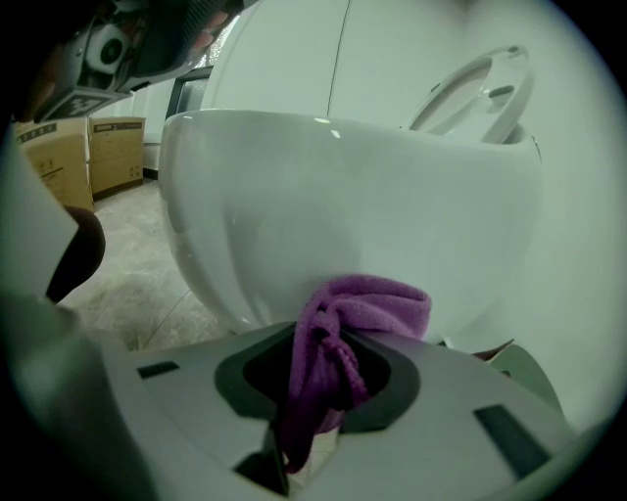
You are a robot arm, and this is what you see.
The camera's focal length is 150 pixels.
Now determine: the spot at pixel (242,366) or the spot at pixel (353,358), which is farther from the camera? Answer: the spot at pixel (353,358)
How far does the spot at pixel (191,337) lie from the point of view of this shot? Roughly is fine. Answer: I'd say 0.25m.
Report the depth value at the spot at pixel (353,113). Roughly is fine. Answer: Roughly 0.64m from the viewpoint.
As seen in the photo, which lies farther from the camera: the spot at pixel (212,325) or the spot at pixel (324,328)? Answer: The spot at pixel (212,325), it's more distant.
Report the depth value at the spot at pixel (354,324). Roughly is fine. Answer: The spot at pixel (354,324) sits about 0.09m away.
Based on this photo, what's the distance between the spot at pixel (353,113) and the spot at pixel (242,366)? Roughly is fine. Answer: Close to 1.02m.
